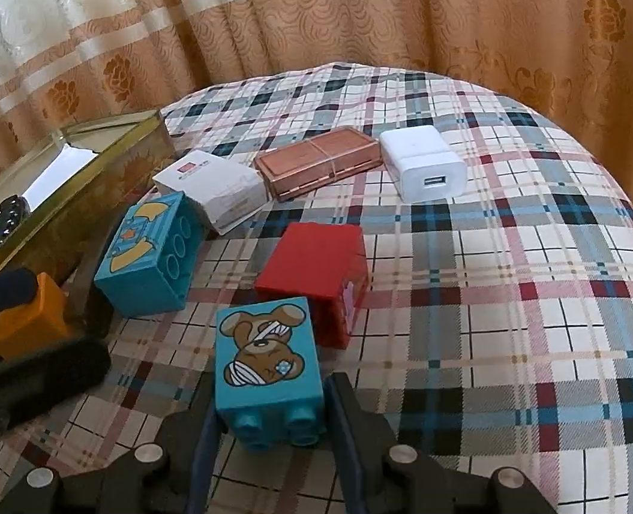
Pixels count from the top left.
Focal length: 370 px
<question>Camera-to-point (272,342) range? Measure in centimeters.</question>
<answer>10.9 centimeters</answer>
<question>Camera distance of point (113,189)? Measure in centimeters.</question>
<answer>24.1 centimeters</answer>
<question>Point (386,463) and point (492,383): which is further from the camera?</question>
<answer>point (492,383)</answer>
<question>Find the depth of point (365,195). Measure in centimeters.</question>
<answer>20.9 centimeters</answer>
<question>What distance separates point (554,454) from the camera? Measure in centimeters.</question>
<answer>8.4 centimeters</answer>
<question>Let me know the depth of point (10,237). Measure in centimeters.</question>
<answer>16.8 centimeters</answer>
